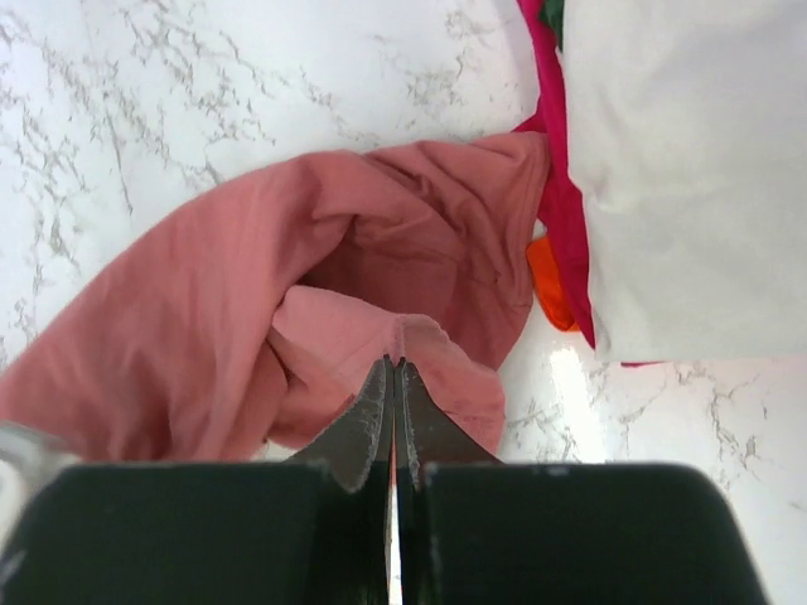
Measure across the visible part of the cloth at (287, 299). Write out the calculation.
True span ≈ 31.3 cm
Opposite edges: (68, 307), (531, 291)
Span in pixels = sqrt((531 - 68)^2 + (307 - 291)^2) = 463 px
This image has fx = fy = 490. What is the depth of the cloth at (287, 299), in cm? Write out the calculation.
Depth = focal length * true span / span in pixels = 490 * 31.3 / 463 = 33.1 cm
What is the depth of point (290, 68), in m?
0.35
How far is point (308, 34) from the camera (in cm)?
34.7
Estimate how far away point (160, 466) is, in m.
0.03
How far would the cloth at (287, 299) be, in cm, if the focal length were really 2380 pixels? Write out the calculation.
Depth = focal length * true span / span in pixels = 2380 * 31.3 / 463 = 160.9 cm
